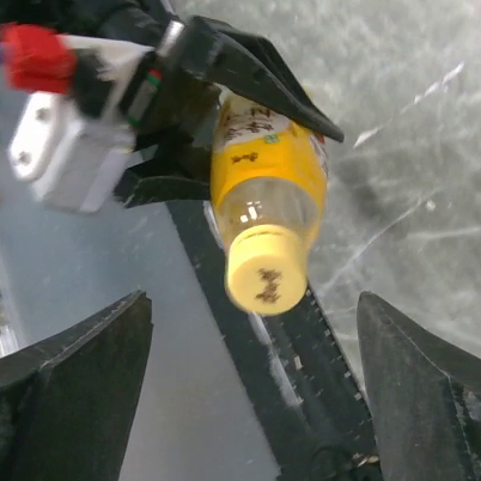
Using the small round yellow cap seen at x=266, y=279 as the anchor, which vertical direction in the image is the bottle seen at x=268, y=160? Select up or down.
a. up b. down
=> a.
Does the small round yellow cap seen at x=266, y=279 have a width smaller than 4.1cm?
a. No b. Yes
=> b.
